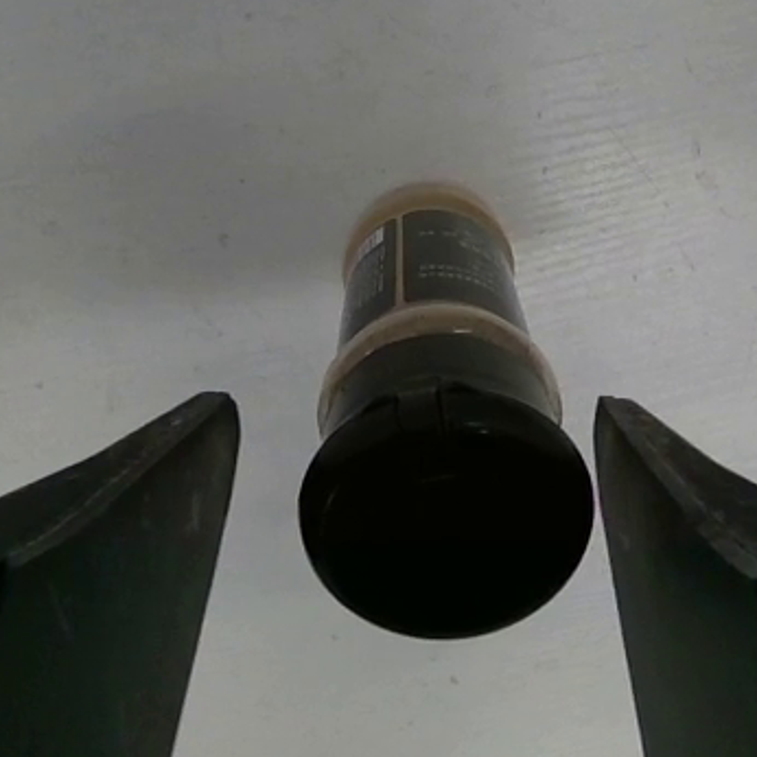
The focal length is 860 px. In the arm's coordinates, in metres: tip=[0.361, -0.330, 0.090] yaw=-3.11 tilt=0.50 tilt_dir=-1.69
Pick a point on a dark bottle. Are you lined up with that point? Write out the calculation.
Dark bottle: pixel (447, 506)
Going straight down, the gripper lands at: (412, 413)
Offset right in the picture ≈ 0.004 m
Offset up in the picture ≈ 0.005 m, ignoring height (the point only appears below the landing spot because of the viewpoint)
Picture right, in the arm's axes = (cos(yaw), sin(yaw)) = (cos(-3.11), sin(-3.11)) = (-1.000, -0.032)
Picture up, in the arm's axes = (-sin(yaw), cos(yaw)) = (0.032, -1.000)
Move = offset right × picture right + offset up × picture up = 0.004 × (-1.000, -0.032) + 0.005 × (0.032, -1.000) = (-0.004, -0.005) m
Goal = tip + move = (0.361, -0.330) + (-0.004, -0.005) = (0.357, -0.335) m
Length of the move = √((-0.004)² + (-0.005)²) = 0.006 m
Lined up (within 0.02 m)? 0.006 < 0.02, so yes
